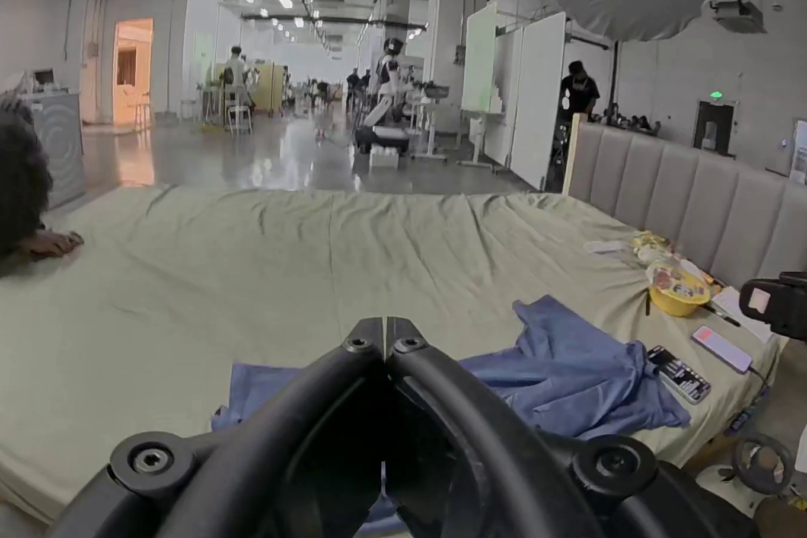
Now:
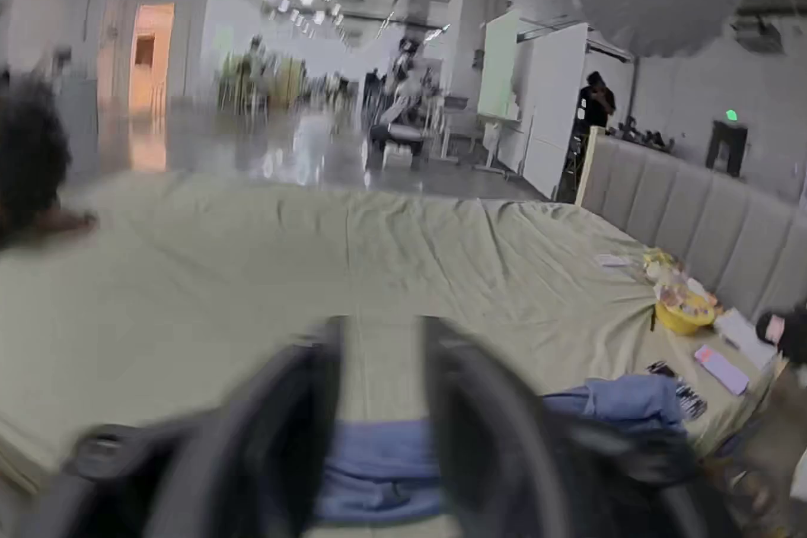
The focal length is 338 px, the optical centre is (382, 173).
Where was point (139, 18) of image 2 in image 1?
[119, 33]
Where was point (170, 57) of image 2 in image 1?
[152, 71]
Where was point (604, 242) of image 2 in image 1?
[593, 229]
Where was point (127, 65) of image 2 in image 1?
[110, 81]
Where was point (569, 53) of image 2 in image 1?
[549, 44]
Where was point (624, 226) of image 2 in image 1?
[613, 212]
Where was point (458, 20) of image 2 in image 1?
[437, 17]
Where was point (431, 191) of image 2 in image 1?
[419, 189]
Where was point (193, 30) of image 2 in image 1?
[173, 42]
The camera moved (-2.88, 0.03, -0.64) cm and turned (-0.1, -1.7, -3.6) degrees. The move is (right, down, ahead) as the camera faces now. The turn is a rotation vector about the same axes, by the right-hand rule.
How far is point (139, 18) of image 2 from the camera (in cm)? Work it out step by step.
In image 1: (119, 33)
Lens distortion: too large to triangulate
Estimated depth ~ 566.0 cm
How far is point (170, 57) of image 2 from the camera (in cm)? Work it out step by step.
In image 1: (152, 71)
Lens distortion: too large to triangulate
Estimated depth ~ 603.4 cm
